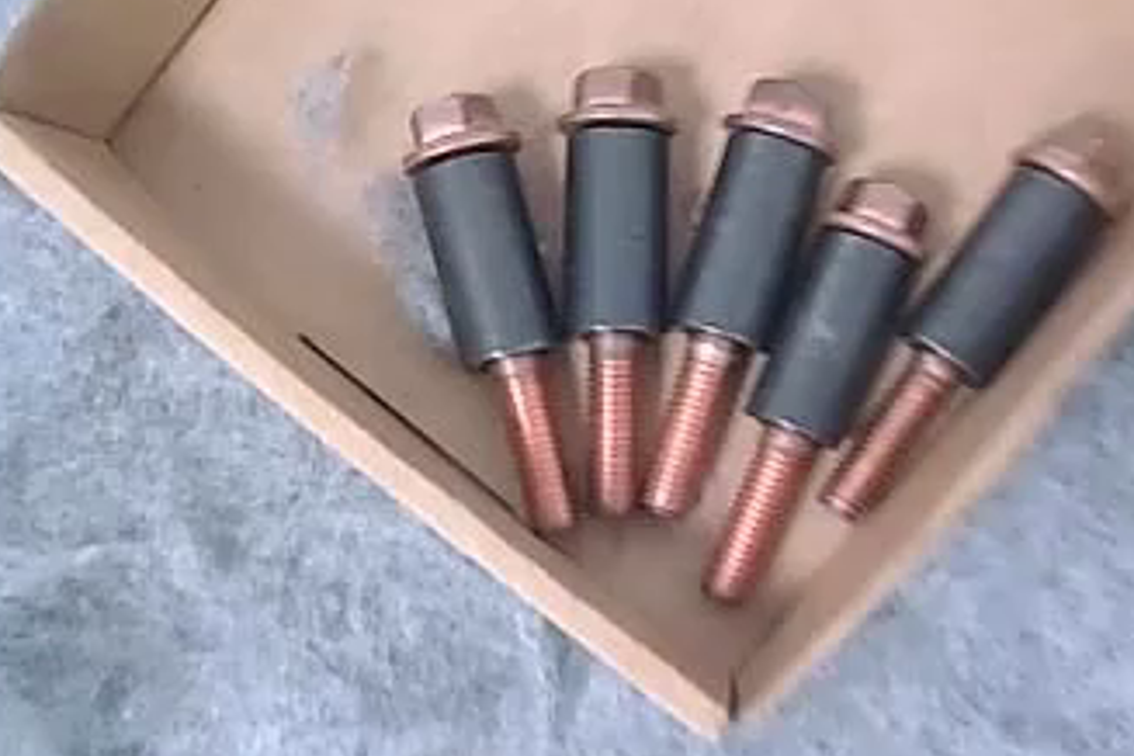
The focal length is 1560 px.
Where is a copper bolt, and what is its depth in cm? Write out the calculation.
Location: (782, 462)
Opposite edges: (725, 600), (795, 434)
Span in the image = sqrt((795 - 725)^2 + (600 - 434)^2) = 180 px
Actual span ≈ 3.2 cm
Depth = focal length * actual span / span in the image = 1560 * 3.2 / 180 = 27.7 cm
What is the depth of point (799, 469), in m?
0.27
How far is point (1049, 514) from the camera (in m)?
0.28
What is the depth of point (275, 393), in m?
0.24
